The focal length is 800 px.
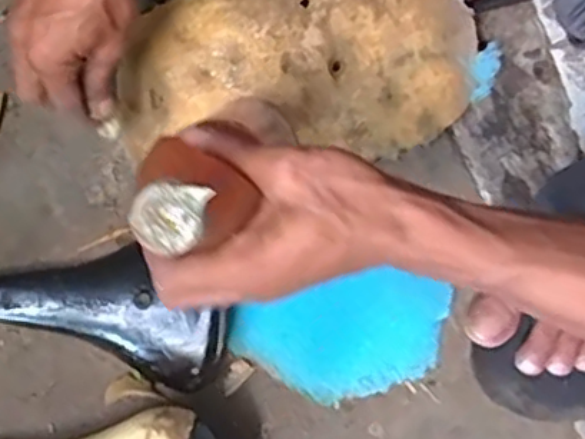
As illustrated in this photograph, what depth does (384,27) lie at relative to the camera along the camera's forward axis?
23.31 inches

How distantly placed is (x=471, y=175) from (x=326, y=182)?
27.7 cm

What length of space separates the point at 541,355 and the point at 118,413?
30.5 cm

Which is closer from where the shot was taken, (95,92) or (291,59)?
(95,92)

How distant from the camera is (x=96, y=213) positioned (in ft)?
1.993

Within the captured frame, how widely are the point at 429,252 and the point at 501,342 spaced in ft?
0.757

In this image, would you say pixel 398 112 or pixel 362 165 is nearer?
pixel 362 165

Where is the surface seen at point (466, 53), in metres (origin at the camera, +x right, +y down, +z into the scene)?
(0.127, -0.122, 0.601)

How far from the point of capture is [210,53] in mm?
609

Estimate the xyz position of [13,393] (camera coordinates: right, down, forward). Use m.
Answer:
(-0.207, 0.130, 0.583)

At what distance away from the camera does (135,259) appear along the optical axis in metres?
0.594

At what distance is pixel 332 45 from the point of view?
1.954ft

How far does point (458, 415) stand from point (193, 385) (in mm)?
193

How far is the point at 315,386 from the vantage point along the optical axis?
592 mm

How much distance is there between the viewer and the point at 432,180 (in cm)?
63.3

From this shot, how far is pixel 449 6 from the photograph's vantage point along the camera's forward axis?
1.930ft

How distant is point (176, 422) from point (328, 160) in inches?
8.90

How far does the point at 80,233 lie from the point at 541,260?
1.137ft

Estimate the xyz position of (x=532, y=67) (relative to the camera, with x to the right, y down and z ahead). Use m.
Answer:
(0.188, -0.120, 0.653)

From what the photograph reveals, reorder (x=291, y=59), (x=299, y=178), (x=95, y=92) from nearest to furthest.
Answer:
1. (x=299, y=178)
2. (x=95, y=92)
3. (x=291, y=59)

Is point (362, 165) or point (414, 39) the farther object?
point (414, 39)

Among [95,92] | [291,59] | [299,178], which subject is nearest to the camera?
[299,178]

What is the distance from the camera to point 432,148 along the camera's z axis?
2.078 ft
